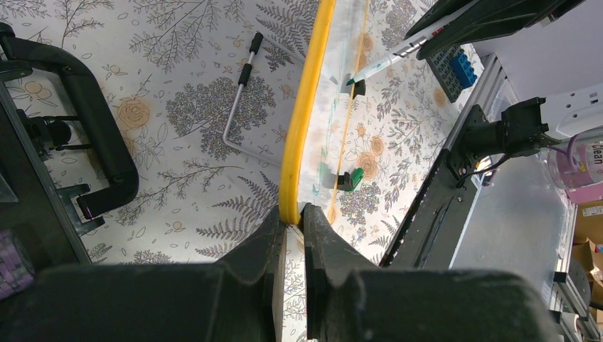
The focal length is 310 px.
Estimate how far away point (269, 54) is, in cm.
38.6
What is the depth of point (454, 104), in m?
0.625
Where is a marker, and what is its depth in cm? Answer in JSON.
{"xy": [415, 42], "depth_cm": 21.7}
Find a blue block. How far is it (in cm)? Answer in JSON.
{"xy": [463, 70], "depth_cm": 61.3}
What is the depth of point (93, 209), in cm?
22.8
